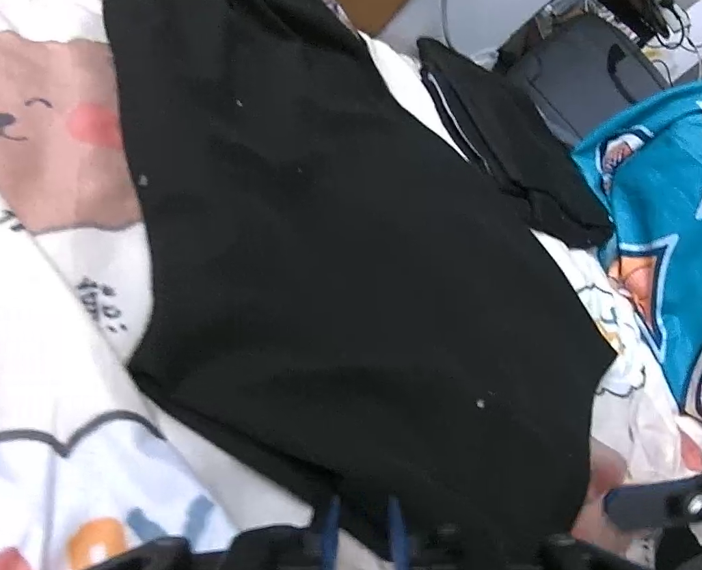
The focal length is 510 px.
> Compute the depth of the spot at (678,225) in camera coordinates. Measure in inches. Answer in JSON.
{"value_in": 22}
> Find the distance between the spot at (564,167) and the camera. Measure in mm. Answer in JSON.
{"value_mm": 619}
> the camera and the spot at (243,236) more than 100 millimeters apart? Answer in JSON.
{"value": true}
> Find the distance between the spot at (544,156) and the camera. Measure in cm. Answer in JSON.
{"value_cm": 58}
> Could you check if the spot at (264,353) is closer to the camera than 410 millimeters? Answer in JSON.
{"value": true}
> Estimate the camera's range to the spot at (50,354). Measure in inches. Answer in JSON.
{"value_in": 6}
